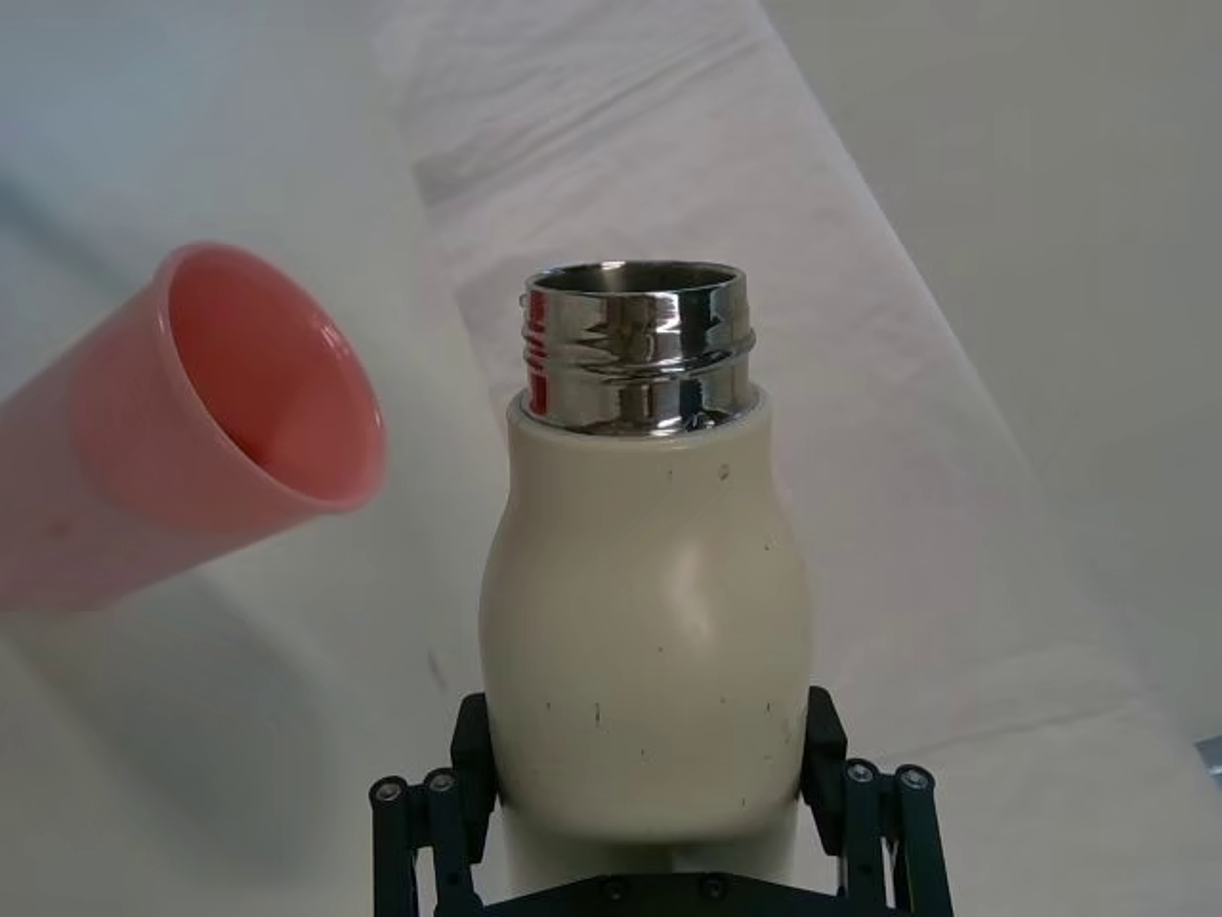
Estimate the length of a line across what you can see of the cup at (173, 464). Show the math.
Actual span ≈ 5.7 cm
Edges: (115, 312), (209, 558)
Span in pixels = sqrt((209 - 115)^2 + (558 - 312)^2) = 263 px
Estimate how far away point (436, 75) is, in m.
0.687
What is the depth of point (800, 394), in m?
0.525
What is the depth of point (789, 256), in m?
0.550
